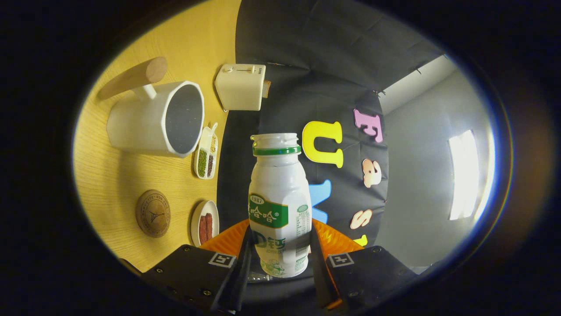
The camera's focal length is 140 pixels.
Pixel <393, 156> has a depth from the camera of 2096 mm.
The toaster seen at <240, 87> has a depth from the camera of 526 mm.
The small dish seen at <204, 228> has a depth from the camera of 323 mm.
The bottle seen at <279, 206> has a depth from the camera of 93 mm.
The seed tray seen at <206, 153> has a depth from the camera of 428 mm.
Pixel <354, 186> has a depth from the camera of 946 mm.
Pixel <330, 105> has a depth from the camera of 1043 mm.
